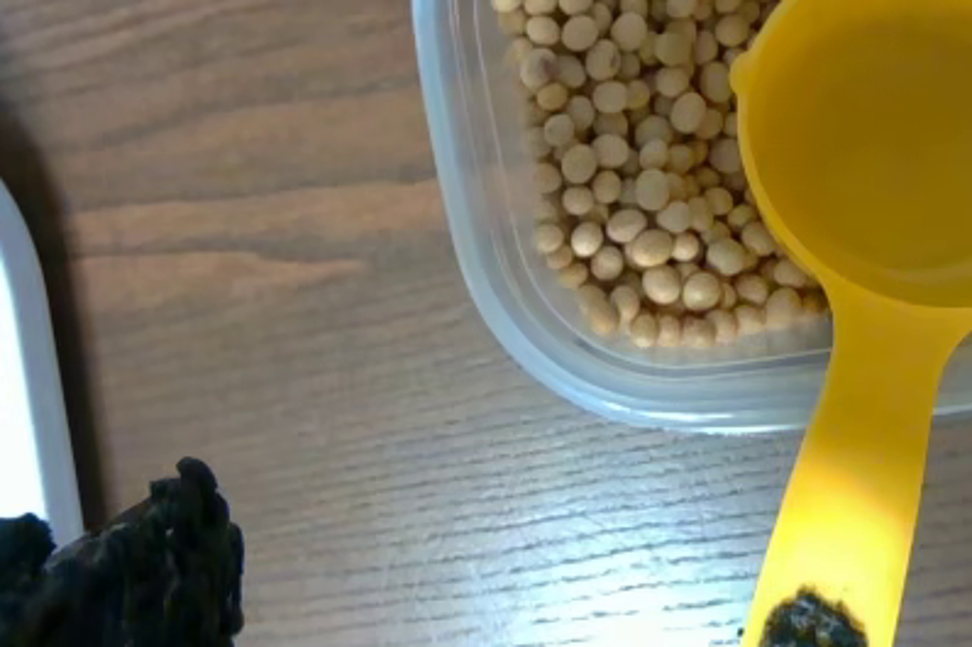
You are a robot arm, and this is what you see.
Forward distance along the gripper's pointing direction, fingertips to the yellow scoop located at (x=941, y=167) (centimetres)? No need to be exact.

7

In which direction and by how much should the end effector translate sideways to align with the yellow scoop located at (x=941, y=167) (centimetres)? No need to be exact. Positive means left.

-6

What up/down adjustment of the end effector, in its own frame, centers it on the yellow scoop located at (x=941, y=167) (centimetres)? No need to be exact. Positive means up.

2

